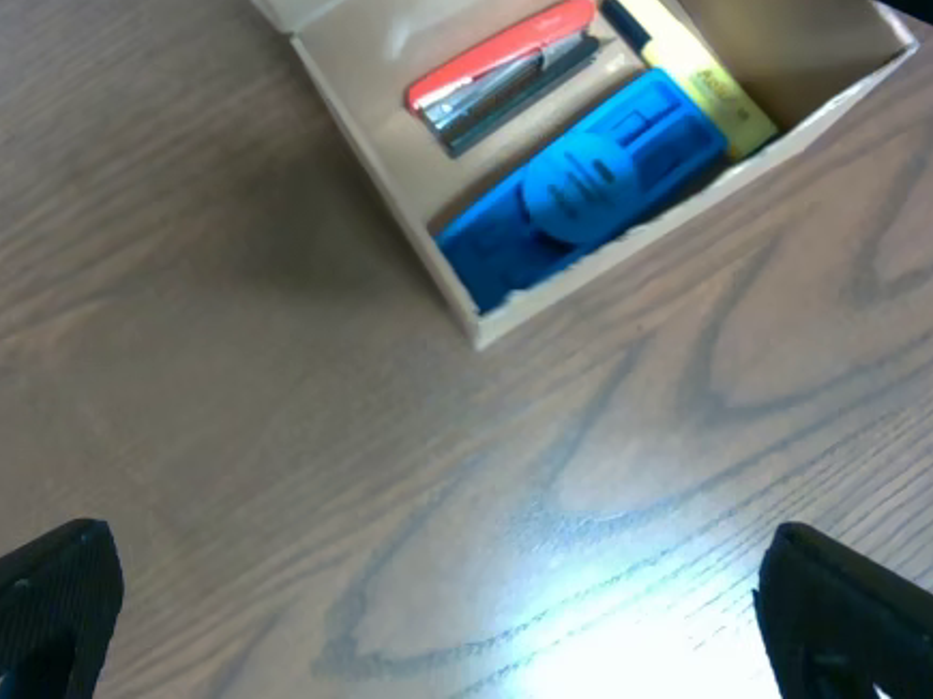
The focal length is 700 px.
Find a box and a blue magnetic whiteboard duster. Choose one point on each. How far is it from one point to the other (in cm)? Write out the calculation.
Box: at (777, 35), depth ≈ 29.9 cm
Blue magnetic whiteboard duster: at (644, 142), depth ≈ 32.7 cm
Difference in the image plane ≈ 6.4 cm
Depth difference = 32.7 - 29.9 = 2.8 cm
Straight-line distance = √(difference in the image plane² + depth difference²) = √(6.4² + 2.8²) = 7.0 cm
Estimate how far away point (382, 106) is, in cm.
36.1
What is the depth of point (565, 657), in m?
0.316
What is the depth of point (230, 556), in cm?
33.7
